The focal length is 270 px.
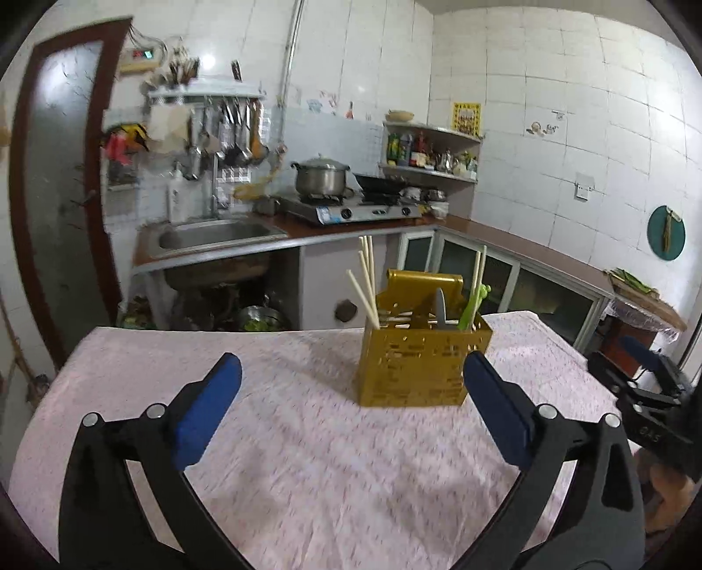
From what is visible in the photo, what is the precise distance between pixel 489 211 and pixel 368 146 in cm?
100.3

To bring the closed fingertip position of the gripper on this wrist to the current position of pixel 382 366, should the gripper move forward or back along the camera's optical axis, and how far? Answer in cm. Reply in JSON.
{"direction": "forward", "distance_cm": 17.6}

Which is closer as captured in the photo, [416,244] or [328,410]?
[328,410]

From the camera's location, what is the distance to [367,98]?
154.9 centimetres

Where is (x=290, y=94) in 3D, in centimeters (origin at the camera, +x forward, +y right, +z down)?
(122.4, -33.2, -102.3)

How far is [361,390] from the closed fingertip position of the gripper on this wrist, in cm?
22.7

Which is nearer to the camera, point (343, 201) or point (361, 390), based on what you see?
point (361, 390)

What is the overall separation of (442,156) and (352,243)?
1.040 m

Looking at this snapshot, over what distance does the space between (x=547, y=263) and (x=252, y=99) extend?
1.683 metres

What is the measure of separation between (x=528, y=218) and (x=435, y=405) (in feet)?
5.804

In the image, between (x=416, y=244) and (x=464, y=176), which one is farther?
(x=464, y=176)

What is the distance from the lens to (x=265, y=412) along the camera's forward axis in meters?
0.302

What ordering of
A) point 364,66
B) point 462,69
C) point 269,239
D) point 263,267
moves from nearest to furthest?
point 269,239 < point 263,267 < point 364,66 < point 462,69

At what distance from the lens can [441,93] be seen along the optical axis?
179.2 cm

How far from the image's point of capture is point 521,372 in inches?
15.55

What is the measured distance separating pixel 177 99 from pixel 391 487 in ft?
4.667

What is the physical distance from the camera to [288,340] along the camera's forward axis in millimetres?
446

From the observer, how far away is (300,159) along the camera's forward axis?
4.747 feet

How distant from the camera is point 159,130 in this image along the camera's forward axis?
76.7 centimetres

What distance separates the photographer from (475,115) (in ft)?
5.404

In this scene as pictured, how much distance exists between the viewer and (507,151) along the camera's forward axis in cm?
154.9

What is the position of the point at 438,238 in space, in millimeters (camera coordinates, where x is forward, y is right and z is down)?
(1545, 525, -244)

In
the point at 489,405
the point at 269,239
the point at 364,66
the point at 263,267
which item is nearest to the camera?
the point at 489,405

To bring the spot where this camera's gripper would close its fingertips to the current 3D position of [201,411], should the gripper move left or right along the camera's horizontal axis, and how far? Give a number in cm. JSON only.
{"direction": "left", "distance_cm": 4.9}

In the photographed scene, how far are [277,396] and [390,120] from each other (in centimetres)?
192.4

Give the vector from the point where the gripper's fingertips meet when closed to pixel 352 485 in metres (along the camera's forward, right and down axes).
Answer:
(0.094, 0.002, 0.181)

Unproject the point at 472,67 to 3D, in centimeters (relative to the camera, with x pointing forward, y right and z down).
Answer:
(149.7, 97.2, -168.7)
